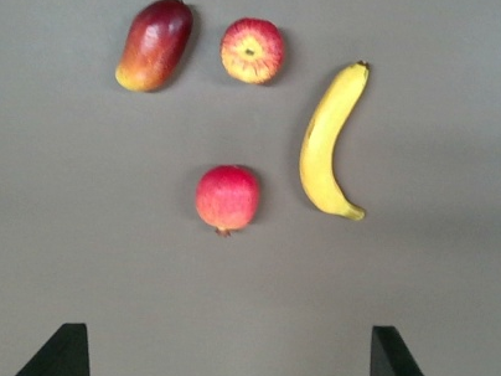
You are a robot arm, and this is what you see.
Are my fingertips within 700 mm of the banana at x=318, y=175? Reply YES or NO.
YES
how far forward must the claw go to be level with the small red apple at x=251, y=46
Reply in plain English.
381 mm.
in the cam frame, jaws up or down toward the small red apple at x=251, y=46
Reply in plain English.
Head up to aim at the small red apple at x=251, y=46.
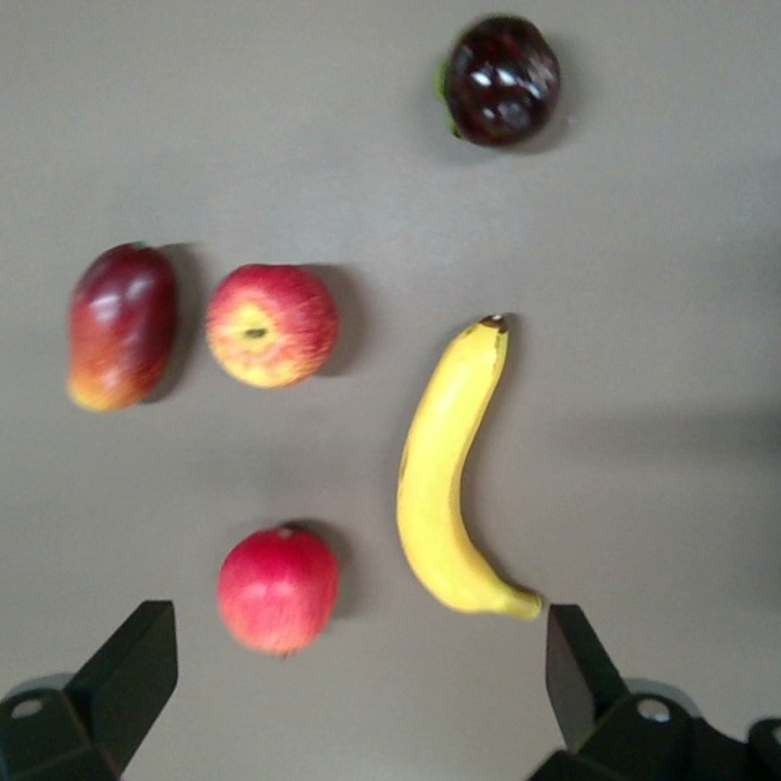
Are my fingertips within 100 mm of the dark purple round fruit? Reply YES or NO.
NO
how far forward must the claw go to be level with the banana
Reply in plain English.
216 mm.
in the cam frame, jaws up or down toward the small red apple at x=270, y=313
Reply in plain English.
Head up to aim at the small red apple at x=270, y=313.
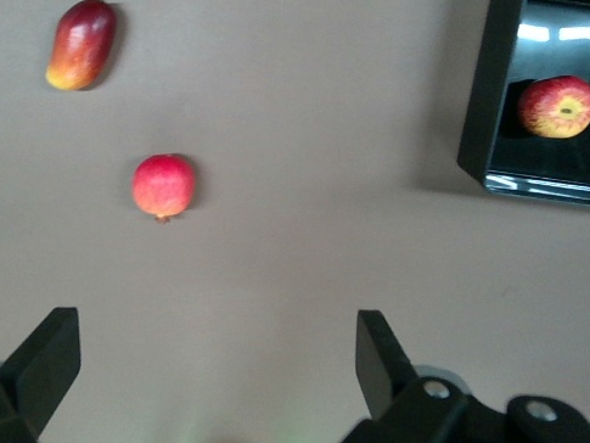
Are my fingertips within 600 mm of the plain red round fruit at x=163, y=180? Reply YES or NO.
YES
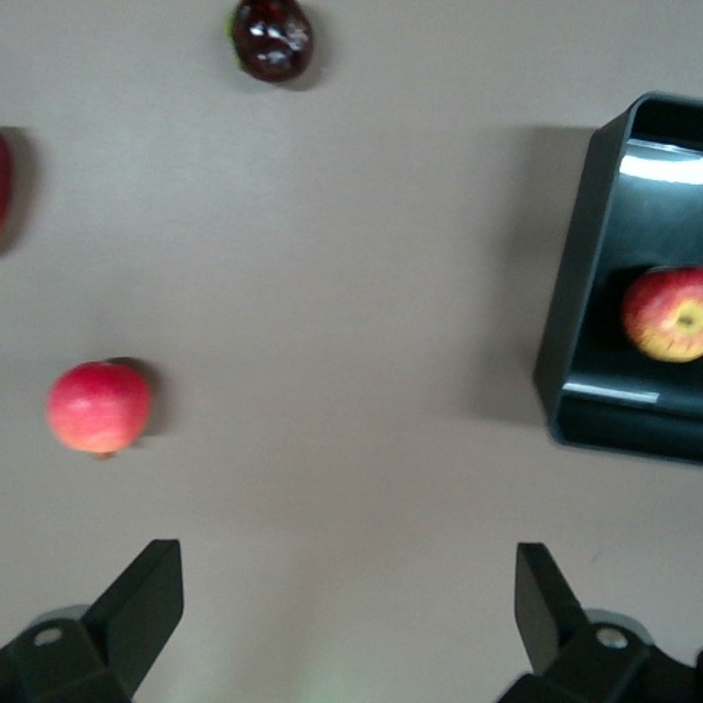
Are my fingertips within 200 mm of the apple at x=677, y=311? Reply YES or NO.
NO
